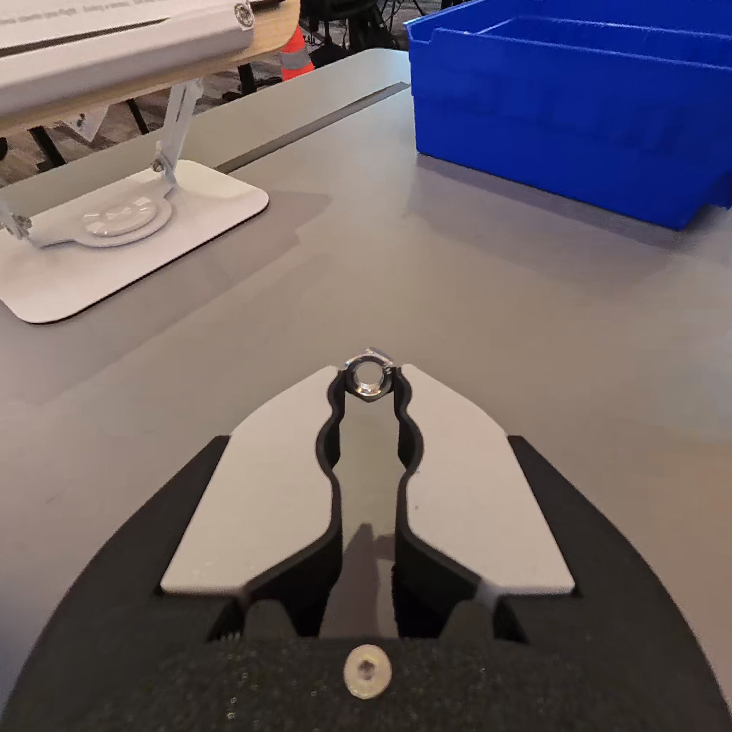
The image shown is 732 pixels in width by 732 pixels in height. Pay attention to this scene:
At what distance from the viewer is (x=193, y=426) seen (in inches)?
8.67

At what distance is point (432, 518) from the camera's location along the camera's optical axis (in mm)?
71

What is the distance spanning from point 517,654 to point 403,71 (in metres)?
0.760

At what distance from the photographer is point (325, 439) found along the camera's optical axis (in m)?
0.092

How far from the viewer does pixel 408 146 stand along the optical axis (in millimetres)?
455

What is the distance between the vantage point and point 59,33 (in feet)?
0.736

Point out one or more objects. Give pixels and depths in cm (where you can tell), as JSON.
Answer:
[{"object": "grey table", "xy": [563, 387], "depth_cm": 22.2}, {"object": "shiny hex nut", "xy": [369, 377]}, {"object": "white stand", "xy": [109, 230], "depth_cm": 34.6}, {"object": "blue bin", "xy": [614, 99], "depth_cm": 29.1}]

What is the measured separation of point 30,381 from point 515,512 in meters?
0.299

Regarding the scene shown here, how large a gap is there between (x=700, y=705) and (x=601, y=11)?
0.586 metres

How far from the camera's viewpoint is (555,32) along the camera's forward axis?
457mm

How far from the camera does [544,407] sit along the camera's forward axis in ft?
0.699

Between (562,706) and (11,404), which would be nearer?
(562,706)

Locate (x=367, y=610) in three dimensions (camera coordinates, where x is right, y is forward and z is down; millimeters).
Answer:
(1, 152, 102)

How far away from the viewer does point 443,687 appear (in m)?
0.044

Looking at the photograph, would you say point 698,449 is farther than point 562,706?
Yes

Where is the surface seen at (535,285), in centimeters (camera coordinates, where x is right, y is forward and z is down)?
(12.2, 28.4, -5.5)

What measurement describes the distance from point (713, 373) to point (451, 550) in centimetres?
24.4

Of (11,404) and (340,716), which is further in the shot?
(11,404)
